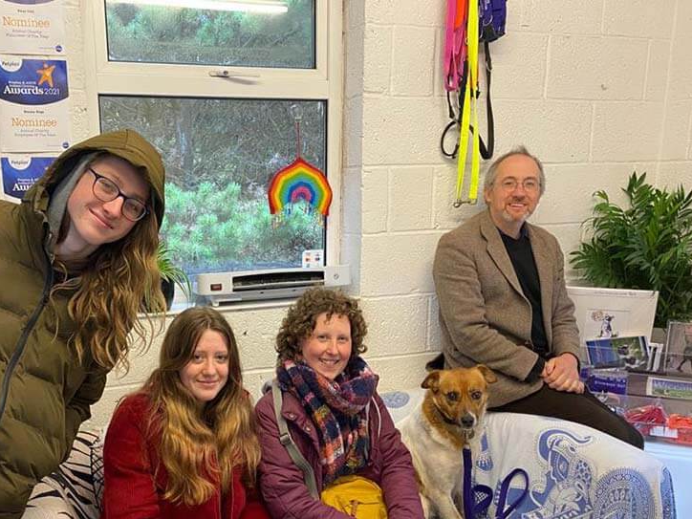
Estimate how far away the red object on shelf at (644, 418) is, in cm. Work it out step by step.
Edges: (625, 417), (667, 417)
True size ≈ 15.5 cm
Size in pixels = 667 − 625 = 42 px
Focal length ≈ 680 px
Distance from the camera = focal length × true size / size in pixels = 680 × 15.5 / 42 = 251.0 cm
